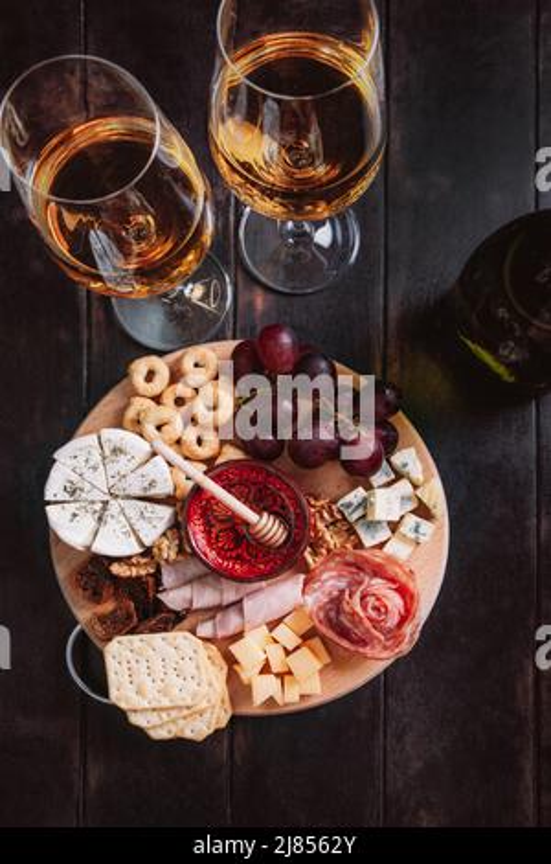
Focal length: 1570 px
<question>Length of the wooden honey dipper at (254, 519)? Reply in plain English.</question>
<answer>Measured along its longest side, the wooden honey dipper at (254, 519) is about 10.1 cm.</answer>
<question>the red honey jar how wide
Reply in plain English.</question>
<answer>The red honey jar measures 7.8 cm across.</answer>
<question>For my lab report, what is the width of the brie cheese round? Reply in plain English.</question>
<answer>From the image, the width of the brie cheese round is estimated at 8.4 cm.</answer>
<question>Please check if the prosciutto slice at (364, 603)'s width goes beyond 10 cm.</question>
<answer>nope</answer>
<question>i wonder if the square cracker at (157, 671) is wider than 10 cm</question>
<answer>nope</answer>
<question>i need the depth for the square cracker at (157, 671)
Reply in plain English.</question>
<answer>In camera coordinates, the square cracker at (157, 671) has a depth of 98.3 cm.</answer>
